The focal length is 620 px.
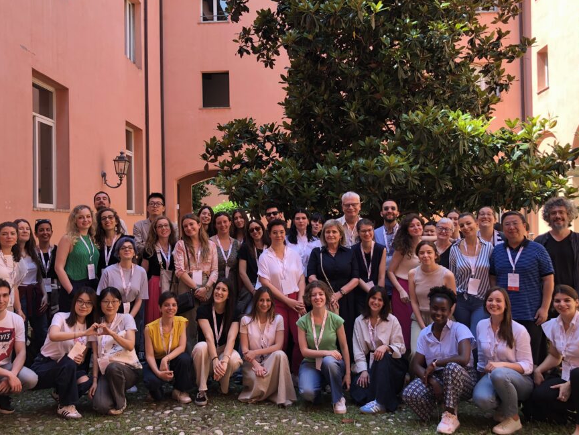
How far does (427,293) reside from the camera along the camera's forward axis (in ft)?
18.4

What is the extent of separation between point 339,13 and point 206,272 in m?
3.43

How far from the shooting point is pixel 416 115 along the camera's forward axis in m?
7.00

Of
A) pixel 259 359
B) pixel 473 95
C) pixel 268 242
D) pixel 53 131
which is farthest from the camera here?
pixel 53 131

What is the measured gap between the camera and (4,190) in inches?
350

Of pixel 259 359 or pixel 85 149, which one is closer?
pixel 259 359

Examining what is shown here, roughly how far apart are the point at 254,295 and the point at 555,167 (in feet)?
13.2

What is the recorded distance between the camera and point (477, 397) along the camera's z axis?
474cm

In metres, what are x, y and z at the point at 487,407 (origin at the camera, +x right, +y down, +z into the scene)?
(1.50, 1.44, 4.72)

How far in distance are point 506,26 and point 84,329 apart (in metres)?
17.1

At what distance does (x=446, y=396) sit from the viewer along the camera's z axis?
479 centimetres

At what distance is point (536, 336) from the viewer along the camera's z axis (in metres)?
5.26

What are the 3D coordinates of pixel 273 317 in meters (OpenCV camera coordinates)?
(-0.15, 0.93, 5.78)

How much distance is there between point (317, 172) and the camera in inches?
286

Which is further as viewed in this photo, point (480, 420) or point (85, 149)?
point (85, 149)

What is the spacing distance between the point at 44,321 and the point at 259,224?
2419 millimetres

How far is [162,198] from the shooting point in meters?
7.11

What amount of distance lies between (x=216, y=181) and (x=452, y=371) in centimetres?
411

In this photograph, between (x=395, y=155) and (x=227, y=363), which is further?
(x=395, y=155)

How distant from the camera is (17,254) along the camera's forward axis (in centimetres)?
564

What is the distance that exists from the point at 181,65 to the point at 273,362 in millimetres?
13925

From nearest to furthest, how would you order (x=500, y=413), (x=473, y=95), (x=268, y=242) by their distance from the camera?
(x=500, y=413) < (x=268, y=242) < (x=473, y=95)

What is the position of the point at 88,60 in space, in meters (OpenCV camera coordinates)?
(-3.97, -3.11, 12.11)
